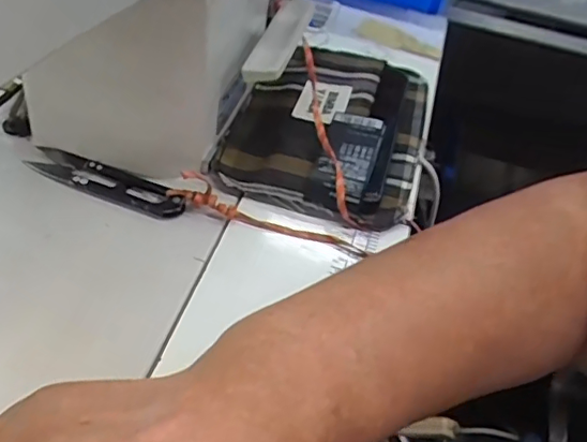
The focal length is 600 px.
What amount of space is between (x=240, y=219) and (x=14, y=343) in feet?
0.450

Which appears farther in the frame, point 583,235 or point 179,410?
point 583,235

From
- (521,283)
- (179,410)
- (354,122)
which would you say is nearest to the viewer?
(179,410)

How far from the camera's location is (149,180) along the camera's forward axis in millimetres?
372

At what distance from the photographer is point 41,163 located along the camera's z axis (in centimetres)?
36.8

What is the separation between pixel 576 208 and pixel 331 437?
0.173m

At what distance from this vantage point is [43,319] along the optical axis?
304 millimetres

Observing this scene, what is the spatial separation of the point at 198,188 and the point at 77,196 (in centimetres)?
7.1

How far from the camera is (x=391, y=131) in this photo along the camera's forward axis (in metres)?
0.422

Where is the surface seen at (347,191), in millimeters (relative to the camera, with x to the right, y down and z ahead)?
(33, -18, 368)

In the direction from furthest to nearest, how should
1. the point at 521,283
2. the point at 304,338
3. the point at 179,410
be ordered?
the point at 521,283 > the point at 304,338 > the point at 179,410

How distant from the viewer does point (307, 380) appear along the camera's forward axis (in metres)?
0.221

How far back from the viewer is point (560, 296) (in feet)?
0.921

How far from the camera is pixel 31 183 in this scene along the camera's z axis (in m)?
0.356

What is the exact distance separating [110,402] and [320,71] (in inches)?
12.70

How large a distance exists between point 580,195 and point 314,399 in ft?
0.600

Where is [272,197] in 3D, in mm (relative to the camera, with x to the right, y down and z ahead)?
(-13, -14, 372)

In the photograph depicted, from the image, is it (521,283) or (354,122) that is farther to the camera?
(354,122)

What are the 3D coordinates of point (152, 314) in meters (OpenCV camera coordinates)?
(-0.075, 0.050, 0.318)

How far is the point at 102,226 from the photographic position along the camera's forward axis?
0.346 meters

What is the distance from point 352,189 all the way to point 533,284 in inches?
5.05

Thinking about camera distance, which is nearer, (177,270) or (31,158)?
(177,270)

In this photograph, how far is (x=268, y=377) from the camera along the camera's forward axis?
21.9cm
